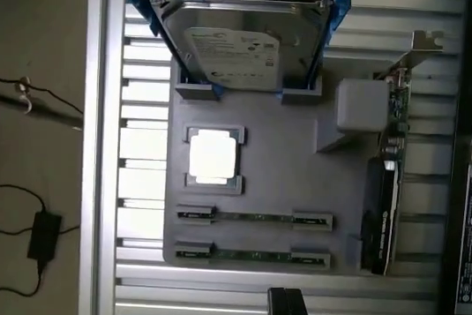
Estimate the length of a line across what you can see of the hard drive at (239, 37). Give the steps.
Real span ≈ 10.8 cm
Edges: (163, 37), (328, 37)
Apparent span = 328 − 163 = 165 px
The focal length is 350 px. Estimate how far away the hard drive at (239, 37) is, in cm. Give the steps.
Distance from the camera = focal length × real span / apparent span = 350 × 10.8 / 165 = 22.9 cm
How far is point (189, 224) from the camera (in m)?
0.34
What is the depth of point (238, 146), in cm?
33.0
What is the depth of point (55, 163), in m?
1.18
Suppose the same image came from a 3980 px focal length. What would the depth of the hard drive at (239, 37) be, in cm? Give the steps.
Distance from the camera = focal length × real span / apparent span = 3980 × 10.8 / 165 = 260.5 cm
